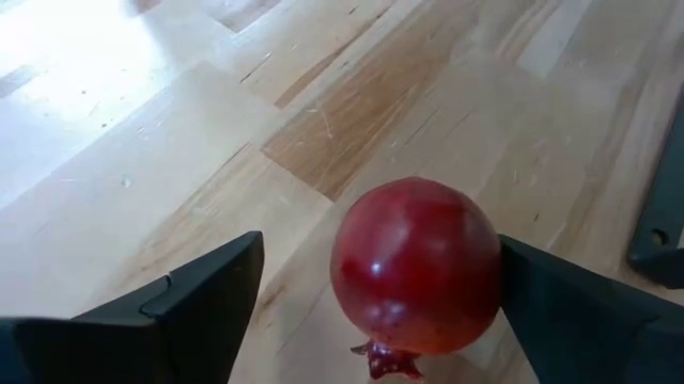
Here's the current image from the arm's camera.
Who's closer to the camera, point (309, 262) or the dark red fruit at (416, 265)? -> The dark red fruit at (416, 265).
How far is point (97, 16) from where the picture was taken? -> 16.2 cm.
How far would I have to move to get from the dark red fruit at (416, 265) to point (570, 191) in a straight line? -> 9.9 cm.
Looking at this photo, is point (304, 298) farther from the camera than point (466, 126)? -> No.
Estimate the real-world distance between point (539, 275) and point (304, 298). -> 7.0 cm.
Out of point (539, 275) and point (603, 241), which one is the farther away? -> Point (603, 241).
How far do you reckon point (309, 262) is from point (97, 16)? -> 15.6 cm.
